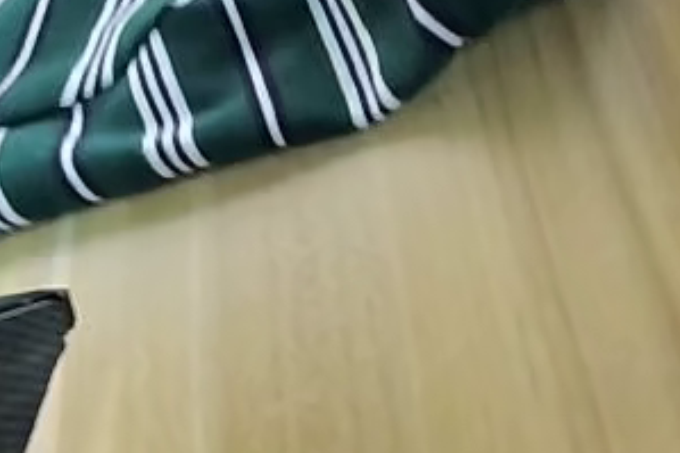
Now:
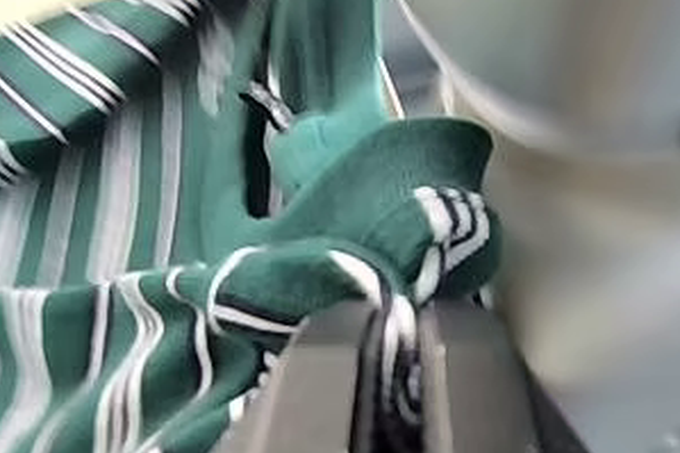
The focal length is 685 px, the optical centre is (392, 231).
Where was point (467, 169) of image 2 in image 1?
moved
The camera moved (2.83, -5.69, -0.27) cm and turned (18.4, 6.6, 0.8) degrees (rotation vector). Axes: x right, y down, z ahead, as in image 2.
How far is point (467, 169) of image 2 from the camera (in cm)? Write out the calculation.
In image 1: it moved, so can't triangulate
Depth: about 11.1 cm
